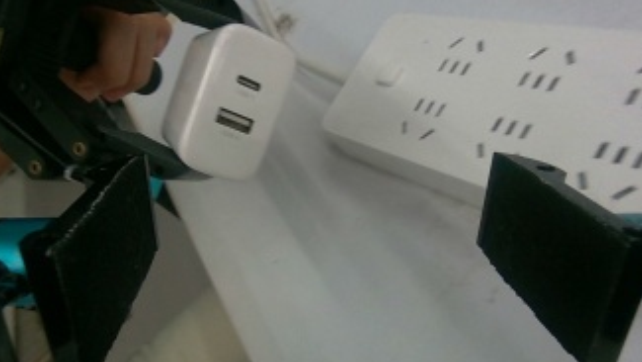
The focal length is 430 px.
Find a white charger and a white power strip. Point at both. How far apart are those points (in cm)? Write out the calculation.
White charger: at (240, 66), depth ≈ 13.3 cm
White power strip: at (579, 97), depth ≈ 17.9 cm
Offset in the image plane ≈ 13.8 cm
Depth offset = 17.9 - 13.3 = 4.6 cm
Distance = √(offset in the image plane² + depth offset²) = √(13.8² + 4.6²) = 14.5 cm
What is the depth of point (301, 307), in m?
0.25
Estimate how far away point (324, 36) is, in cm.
33.8
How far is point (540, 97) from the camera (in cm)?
18.8
